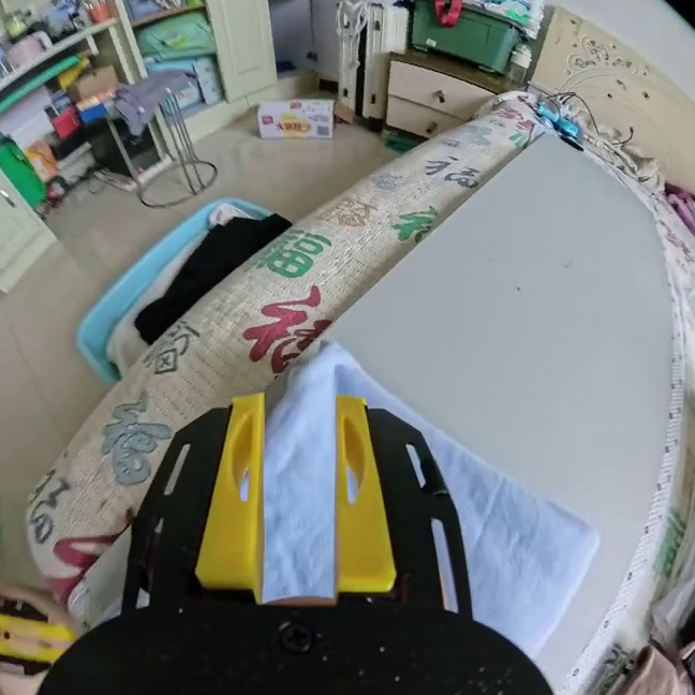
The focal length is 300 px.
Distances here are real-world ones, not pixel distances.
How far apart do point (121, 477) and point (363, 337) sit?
0.282 meters

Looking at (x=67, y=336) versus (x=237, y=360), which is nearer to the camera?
(x=237, y=360)

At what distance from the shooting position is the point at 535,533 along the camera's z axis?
214 mm

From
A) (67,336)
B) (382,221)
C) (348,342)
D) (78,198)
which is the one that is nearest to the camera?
(348,342)

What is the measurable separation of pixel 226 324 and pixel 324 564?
0.262m

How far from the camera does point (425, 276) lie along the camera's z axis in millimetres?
352

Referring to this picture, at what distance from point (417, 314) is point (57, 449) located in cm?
116.4

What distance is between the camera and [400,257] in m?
0.395

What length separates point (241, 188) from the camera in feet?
4.361

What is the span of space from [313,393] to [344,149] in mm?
1773

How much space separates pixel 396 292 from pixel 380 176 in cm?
31.1

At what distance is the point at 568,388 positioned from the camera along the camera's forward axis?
0.979ft

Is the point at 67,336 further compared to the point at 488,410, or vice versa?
the point at 67,336

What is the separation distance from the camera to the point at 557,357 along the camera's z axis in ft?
1.042

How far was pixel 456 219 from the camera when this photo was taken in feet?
1.374

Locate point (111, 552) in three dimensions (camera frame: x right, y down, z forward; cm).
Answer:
(-21.2, 18.0, 17.2)

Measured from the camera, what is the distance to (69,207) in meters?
1.274

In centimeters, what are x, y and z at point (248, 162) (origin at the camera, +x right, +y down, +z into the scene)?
(-49.5, -103.4, 144.9)

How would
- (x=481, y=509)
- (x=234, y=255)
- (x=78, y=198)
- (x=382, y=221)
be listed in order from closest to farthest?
(x=481, y=509), (x=382, y=221), (x=234, y=255), (x=78, y=198)

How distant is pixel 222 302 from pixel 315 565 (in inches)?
11.59

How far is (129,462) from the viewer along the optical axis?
0.755ft

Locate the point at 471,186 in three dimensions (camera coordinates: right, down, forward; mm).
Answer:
(233, -301, 506)
